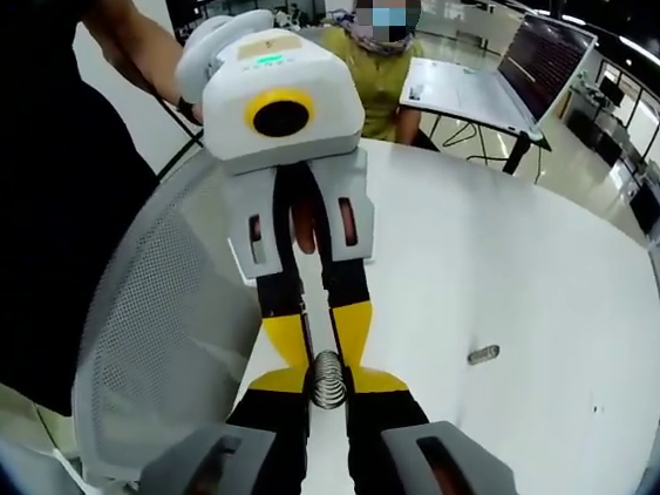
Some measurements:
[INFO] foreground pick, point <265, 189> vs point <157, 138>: point <265, 189>
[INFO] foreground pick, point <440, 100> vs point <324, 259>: point <324, 259>
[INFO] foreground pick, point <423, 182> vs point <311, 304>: point <311, 304>
